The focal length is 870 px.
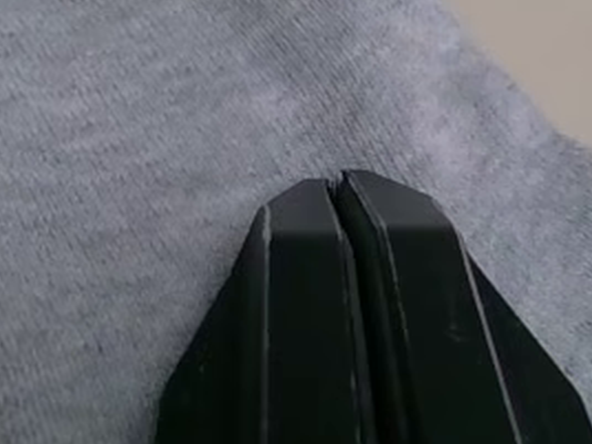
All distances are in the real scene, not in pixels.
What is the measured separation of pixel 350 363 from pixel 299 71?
51 millimetres

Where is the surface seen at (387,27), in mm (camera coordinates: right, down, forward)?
(11, -24, 108)

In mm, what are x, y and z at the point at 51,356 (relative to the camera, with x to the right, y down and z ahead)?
(-23, 13, 81)

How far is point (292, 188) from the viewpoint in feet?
0.294

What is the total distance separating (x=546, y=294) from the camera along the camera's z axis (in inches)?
3.78

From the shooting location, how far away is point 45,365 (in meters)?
0.080

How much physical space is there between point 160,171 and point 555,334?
4.6cm

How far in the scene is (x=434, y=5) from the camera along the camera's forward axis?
0.113m

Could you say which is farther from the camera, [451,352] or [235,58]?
[235,58]

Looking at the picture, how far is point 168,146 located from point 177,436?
4.3 cm

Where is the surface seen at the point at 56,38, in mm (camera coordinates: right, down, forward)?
(-29, -22, 104)

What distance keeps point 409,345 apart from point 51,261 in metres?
0.040

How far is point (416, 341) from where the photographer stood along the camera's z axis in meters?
0.065

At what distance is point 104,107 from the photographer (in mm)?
100

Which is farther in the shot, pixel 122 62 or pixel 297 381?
pixel 122 62

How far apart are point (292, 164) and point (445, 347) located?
4.1cm

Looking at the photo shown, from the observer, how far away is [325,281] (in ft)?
0.228

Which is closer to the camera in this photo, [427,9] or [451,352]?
[451,352]

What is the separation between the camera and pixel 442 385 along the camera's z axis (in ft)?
0.204

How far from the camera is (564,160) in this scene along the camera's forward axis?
10.6 centimetres
